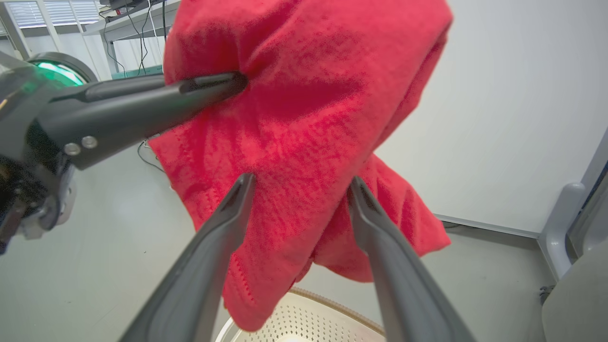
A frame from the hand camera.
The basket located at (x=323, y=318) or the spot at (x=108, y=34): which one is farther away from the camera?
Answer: Checking the basket located at (x=323, y=318) against the spot at (x=108, y=34), the farther from the camera turns out to be the spot at (x=108, y=34).
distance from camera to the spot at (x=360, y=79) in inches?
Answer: The spot at (x=360, y=79) lies at roughly 2.8 inches from the camera.
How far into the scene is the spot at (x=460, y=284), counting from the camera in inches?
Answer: Relative to the camera, the spot at (x=460, y=284) sits at a depth of 22.5 inches.
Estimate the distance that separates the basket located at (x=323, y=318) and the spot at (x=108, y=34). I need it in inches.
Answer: Straight-line distance, the basket located at (x=323, y=318) to the spot at (x=108, y=34): 73.0 inches.
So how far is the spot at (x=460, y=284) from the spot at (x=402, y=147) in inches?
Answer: In the real scene, the spot at (x=460, y=284) and the spot at (x=402, y=147) are separated by 14.9 inches, point to point.
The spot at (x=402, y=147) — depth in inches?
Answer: Along the camera's viewing axis, the spot at (x=402, y=147) is 25.0 inches out.
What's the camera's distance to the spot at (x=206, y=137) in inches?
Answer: The distance between the lens and the spot at (x=206, y=137) is 4.1 inches.
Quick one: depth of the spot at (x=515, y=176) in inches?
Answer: The range from the camera to the spot at (x=515, y=176) is 21.3 inches.
